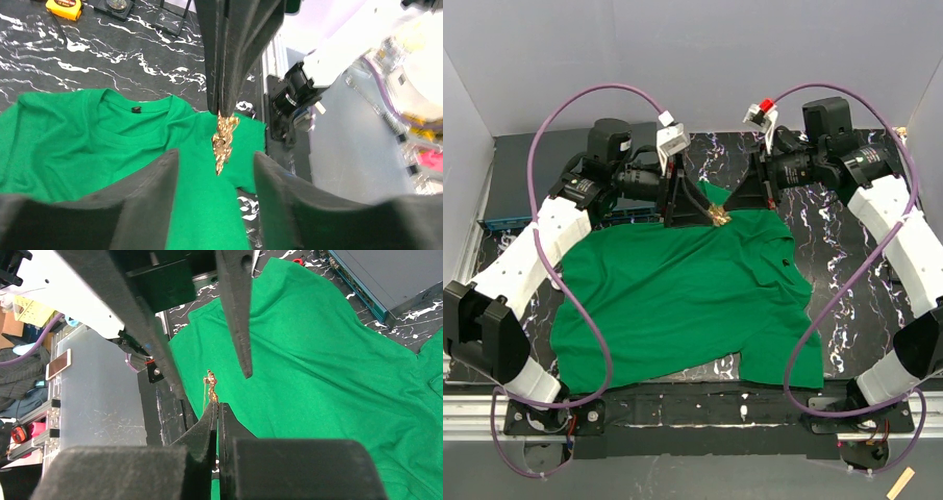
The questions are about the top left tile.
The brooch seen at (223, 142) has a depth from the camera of 0.142 m.
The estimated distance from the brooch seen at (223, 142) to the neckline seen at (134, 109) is 0.350 m.
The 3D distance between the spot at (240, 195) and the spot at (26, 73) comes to 0.450 m.
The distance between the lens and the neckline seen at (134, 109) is 0.446 m.
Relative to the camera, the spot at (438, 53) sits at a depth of 0.822 m.
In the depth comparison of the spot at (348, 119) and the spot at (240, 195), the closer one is the spot at (240, 195).
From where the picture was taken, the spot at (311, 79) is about 0.479 m away.
